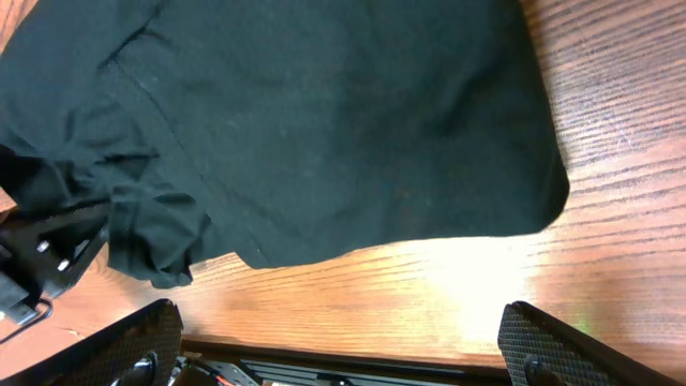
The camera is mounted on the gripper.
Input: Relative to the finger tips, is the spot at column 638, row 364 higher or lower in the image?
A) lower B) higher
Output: A)
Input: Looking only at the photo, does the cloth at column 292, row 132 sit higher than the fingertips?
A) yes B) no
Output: A)
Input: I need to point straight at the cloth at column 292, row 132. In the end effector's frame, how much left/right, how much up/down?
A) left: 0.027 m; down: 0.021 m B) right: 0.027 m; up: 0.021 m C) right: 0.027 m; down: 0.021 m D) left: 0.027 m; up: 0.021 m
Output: D)
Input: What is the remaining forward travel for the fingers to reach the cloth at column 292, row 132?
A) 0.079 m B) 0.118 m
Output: B)
